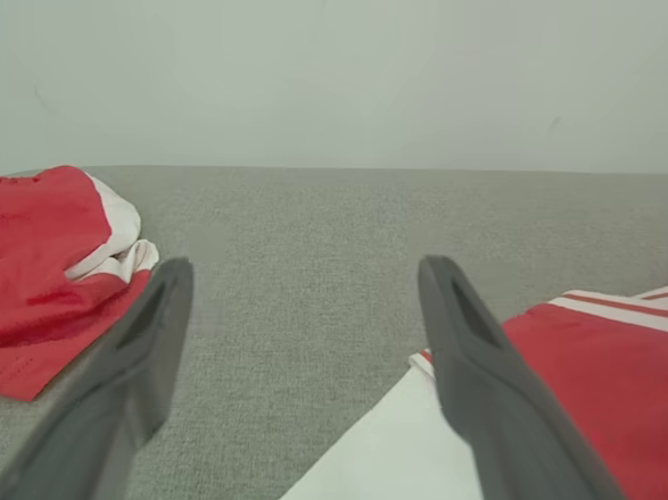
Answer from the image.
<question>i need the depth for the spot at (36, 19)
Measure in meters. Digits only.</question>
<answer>0.582</answer>
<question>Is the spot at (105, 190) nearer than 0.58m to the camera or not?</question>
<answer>Yes</answer>
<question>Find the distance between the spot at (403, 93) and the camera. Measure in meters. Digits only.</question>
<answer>0.637</answer>
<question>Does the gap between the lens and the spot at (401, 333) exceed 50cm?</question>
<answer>No</answer>
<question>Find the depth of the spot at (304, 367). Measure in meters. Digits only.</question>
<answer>0.263</answer>
